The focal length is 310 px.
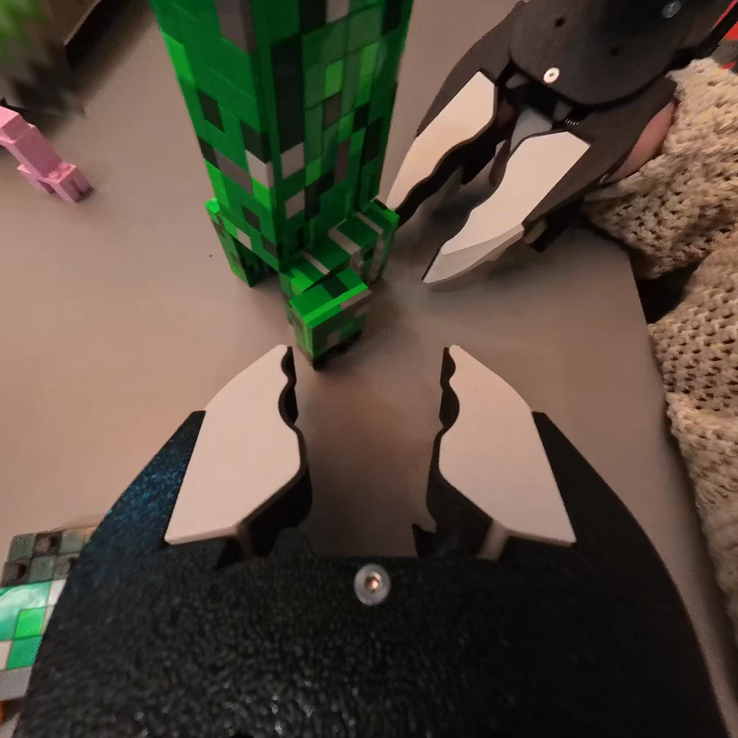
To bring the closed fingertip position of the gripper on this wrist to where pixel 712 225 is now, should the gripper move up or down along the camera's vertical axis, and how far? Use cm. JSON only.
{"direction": "up", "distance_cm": 8.3}

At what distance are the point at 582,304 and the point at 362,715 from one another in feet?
0.809

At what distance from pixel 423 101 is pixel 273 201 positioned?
25.7 cm

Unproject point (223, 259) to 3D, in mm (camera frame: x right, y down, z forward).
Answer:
(-88, -66, 188)

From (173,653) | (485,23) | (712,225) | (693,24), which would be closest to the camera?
(173,653)

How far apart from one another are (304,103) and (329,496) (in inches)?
5.90

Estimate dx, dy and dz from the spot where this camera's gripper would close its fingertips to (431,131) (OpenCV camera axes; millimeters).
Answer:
(34, -122, 27)

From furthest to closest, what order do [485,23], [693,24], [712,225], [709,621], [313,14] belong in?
[485,23], [712,225], [709,621], [693,24], [313,14]

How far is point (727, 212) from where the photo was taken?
190 millimetres

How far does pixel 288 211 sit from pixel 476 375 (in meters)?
0.089

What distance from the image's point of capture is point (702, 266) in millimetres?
196

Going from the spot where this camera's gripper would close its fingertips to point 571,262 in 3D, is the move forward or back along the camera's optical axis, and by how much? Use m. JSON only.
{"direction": "forward", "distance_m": 0.083}

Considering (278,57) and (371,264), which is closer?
(278,57)

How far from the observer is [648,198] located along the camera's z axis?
201 millimetres

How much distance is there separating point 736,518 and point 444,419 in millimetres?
149

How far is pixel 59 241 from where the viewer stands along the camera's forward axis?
0.176m

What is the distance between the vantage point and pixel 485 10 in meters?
0.347

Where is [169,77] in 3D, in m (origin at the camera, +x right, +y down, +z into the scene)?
(-0.152, -0.222, 0.236)

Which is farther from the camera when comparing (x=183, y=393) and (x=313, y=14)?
(x=183, y=393)

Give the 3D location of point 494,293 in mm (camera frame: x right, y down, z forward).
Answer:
(84, -51, 208)

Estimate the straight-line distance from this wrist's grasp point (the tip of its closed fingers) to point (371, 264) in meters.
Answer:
0.053

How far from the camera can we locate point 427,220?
0.223m

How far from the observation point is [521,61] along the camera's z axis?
0.484ft

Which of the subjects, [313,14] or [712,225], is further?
[712,225]

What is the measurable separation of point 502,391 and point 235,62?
11.1 cm

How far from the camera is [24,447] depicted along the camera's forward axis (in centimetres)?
13.8

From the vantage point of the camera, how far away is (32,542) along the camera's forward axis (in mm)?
114
